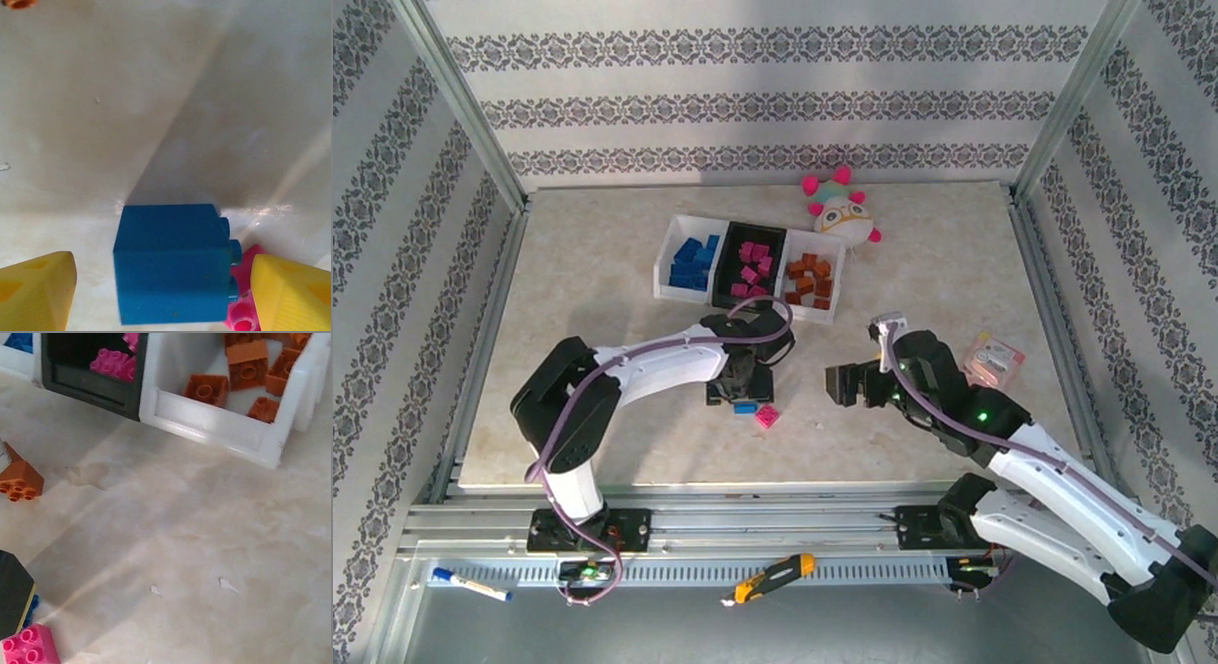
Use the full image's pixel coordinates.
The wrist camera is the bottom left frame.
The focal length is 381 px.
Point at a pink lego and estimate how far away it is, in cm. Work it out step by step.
Location: (32, 653)
Opposite edges: (5, 661), (55, 645)
Span in the image = sqrt((55 - 5)^2 + (661 - 645)^2) = 52 px
Real span: about 3.7 cm
Distance from the camera = focal length * real span / span in the image = 381 * 3.7 / 52 = 27.1 cm
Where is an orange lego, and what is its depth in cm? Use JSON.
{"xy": [19, 481], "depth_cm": 33.0}
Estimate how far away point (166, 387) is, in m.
0.306
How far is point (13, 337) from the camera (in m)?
0.430
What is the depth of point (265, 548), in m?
0.272
